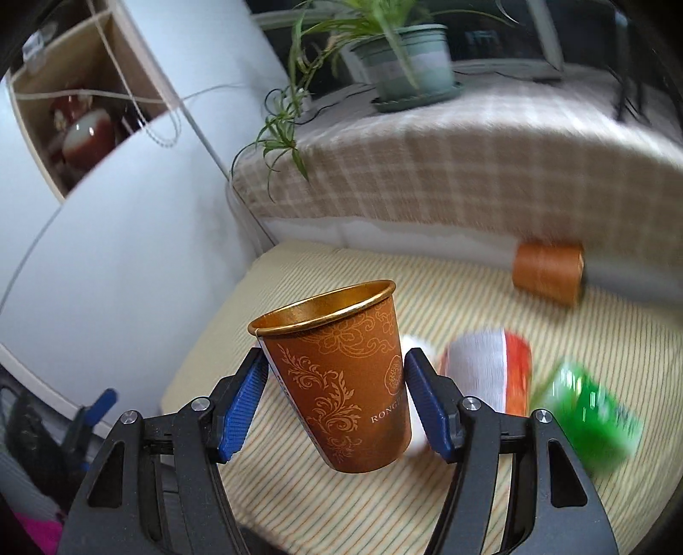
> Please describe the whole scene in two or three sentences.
In an indoor setting, a gripper holds a brown cup with a gold interior over a striped cloth, where another brown cup lies on its side near a green item and a red and white item. Behind them, a potted plant with long, narrow leaves stands on a ledge covered with a checked cloth. To the left are a pale, smooth surface and an open compartment containing a dark red and white object.
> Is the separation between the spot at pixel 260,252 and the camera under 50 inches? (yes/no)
Yes
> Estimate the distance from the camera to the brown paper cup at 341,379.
~3.4 inches
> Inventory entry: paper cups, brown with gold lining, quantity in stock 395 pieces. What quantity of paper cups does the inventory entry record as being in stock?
The inventory entry records 395 pieces in stock.
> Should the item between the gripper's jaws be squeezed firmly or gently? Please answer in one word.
Gently
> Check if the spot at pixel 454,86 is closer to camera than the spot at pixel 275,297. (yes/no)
Yes
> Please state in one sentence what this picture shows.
The picture shows a gripper with two blue-padded jaws holding a patterned paper cup above a striped surface on which several other items lie.
